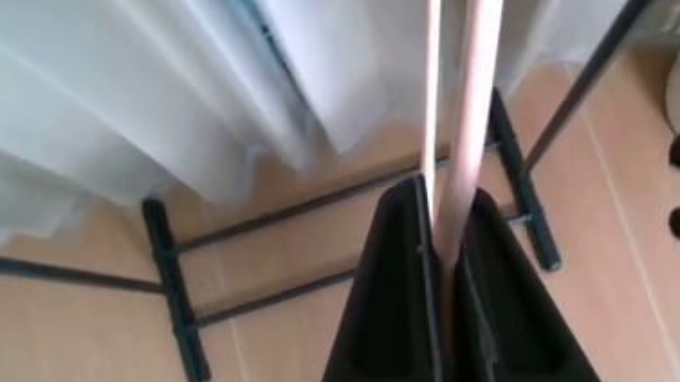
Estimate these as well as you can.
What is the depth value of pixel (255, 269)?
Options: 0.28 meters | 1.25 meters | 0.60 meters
1.25 meters

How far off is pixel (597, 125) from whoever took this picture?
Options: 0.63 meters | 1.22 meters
1.22 meters

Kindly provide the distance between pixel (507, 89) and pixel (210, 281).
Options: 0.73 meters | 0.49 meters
0.73 meters

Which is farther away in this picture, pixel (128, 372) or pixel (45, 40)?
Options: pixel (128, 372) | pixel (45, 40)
pixel (128, 372)

